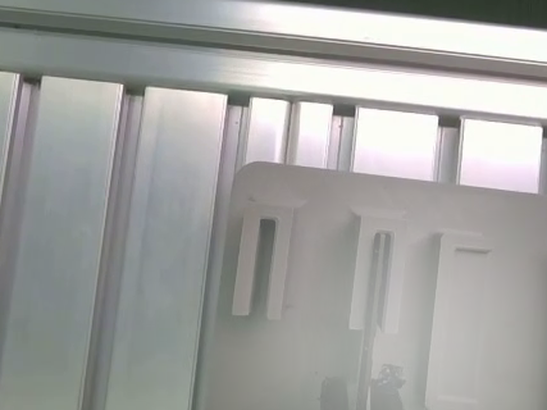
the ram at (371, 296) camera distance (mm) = 156
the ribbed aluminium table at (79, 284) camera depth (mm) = 193
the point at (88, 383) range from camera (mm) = 193
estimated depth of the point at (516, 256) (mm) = 175
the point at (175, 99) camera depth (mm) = 191
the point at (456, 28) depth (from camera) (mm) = 181
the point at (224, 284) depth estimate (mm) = 185
